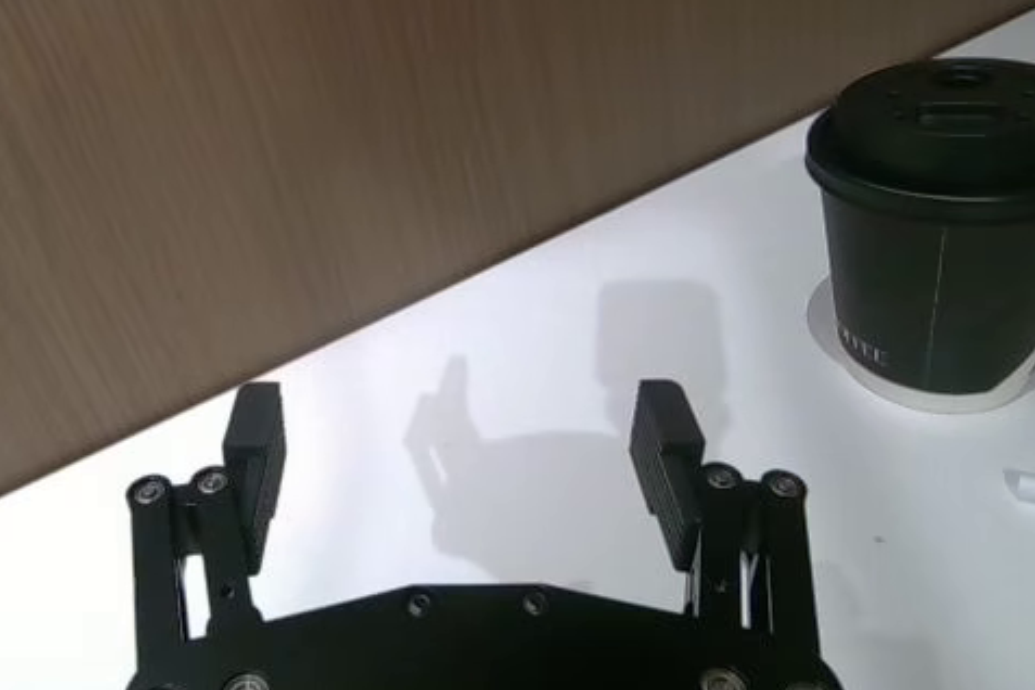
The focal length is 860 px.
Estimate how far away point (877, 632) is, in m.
0.23
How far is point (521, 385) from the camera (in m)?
0.34
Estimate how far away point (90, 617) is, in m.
0.28
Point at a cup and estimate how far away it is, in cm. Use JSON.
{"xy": [955, 241], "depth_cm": 25.6}
